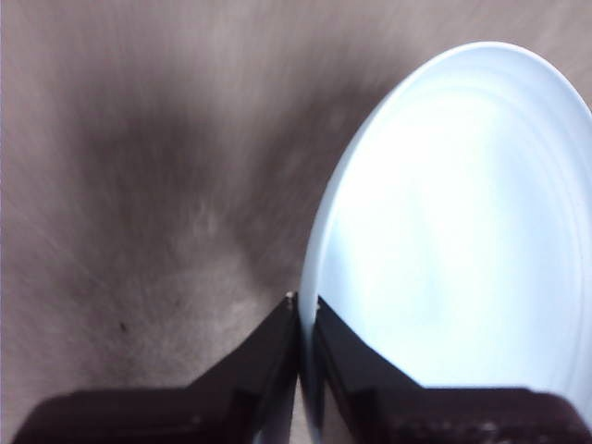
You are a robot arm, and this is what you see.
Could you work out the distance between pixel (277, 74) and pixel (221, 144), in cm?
roughly 6.2 centimeters
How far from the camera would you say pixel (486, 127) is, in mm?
I'd estimate 195 millimeters.
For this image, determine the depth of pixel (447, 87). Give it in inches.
It's roughly 6.9 inches from the lens.
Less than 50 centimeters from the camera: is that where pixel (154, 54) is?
yes
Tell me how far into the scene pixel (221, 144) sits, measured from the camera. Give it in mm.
I'd say 254 millimeters.
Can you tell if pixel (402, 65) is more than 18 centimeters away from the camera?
yes
